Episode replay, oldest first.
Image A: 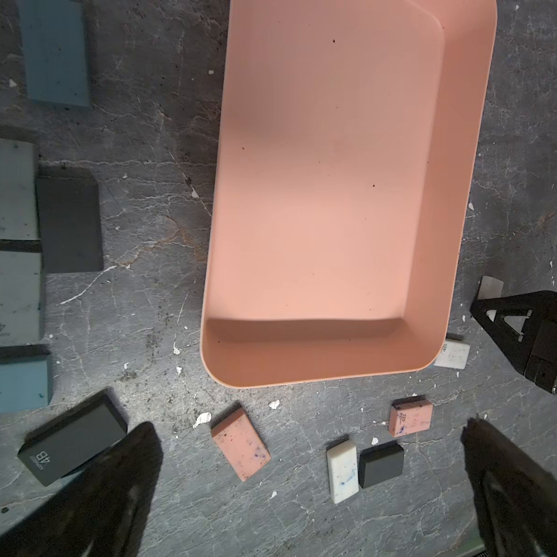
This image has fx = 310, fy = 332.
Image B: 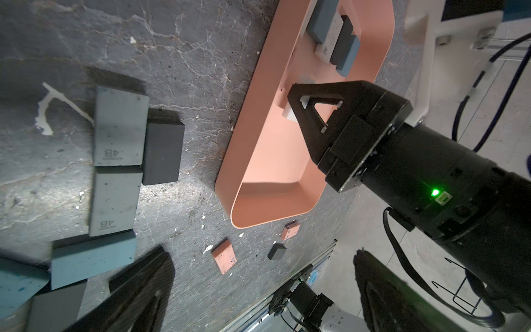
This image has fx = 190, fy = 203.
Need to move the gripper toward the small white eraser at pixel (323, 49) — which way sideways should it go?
right
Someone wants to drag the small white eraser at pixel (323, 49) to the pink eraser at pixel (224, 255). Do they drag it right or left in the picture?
left
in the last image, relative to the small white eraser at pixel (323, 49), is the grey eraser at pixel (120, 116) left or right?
left
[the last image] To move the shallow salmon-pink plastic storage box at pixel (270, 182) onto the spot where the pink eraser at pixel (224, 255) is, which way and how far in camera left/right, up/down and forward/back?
left by 5.8 centimeters, down by 8.3 centimeters and back by 2.1 centimeters
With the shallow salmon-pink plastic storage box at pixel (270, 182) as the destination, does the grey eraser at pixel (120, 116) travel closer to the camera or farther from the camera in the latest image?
farther
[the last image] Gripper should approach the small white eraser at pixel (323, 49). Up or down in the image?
up
